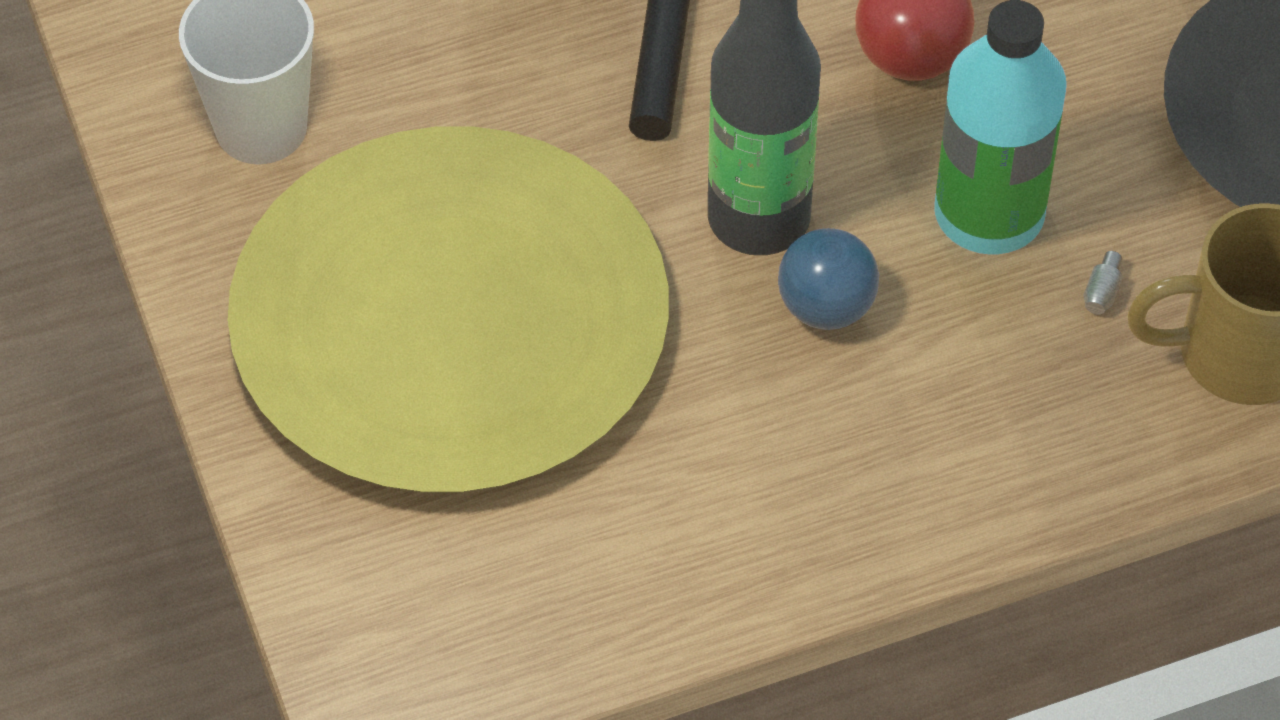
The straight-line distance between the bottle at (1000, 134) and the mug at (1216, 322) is sixteen centimetres.
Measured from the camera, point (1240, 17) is two hundred seven centimetres away.
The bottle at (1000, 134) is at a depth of one hundred ninety centimetres.
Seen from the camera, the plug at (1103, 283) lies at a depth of one hundred ninety-six centimetres.
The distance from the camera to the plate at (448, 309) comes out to one hundred ninety-seven centimetres.
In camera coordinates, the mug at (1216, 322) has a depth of one hundred eighty-nine centimetres.
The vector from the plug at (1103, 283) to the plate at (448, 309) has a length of thirty-seven centimetres.
